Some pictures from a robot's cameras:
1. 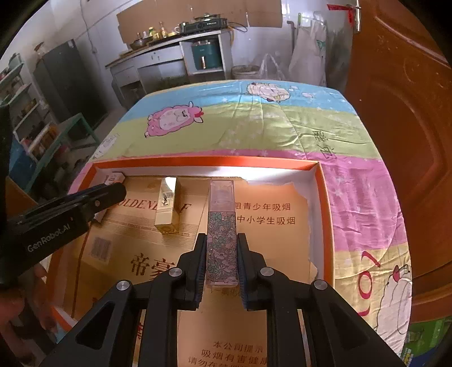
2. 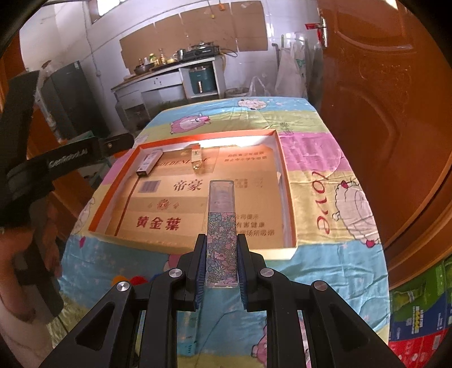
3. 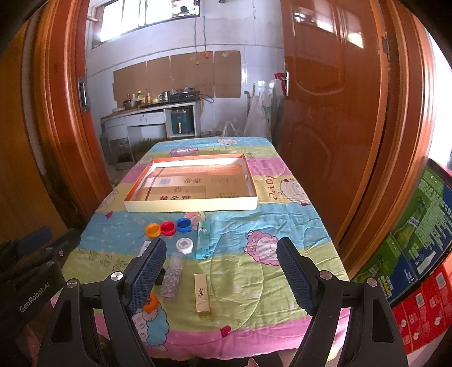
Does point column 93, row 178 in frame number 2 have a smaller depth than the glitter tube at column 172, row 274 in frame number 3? no
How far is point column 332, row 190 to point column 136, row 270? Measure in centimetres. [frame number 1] 22.0 centimetres
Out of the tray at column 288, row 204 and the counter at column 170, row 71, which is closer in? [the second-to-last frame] the tray
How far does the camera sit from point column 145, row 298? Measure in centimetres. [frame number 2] 6.4 centimetres
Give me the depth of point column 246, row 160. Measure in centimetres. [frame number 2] 29.7 centimetres
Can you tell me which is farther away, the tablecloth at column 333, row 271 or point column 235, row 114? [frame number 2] point column 235, row 114
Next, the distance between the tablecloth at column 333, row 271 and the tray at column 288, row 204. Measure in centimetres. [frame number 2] 10.3 centimetres
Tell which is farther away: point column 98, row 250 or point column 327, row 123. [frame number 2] point column 327, row 123
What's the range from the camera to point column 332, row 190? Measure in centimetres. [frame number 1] 16.7 centimetres
